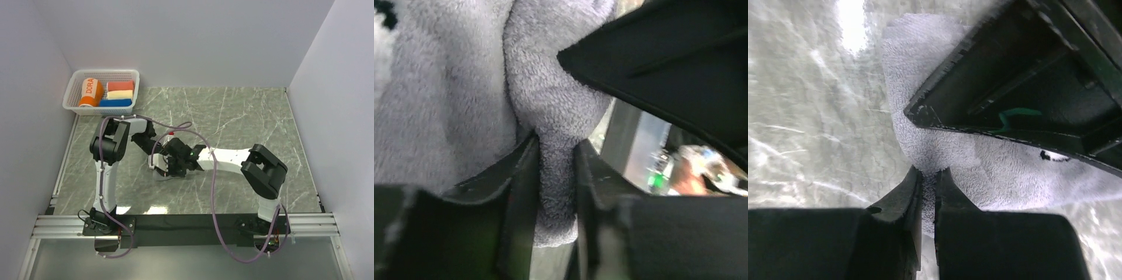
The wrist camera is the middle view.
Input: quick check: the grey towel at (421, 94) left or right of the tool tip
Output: left
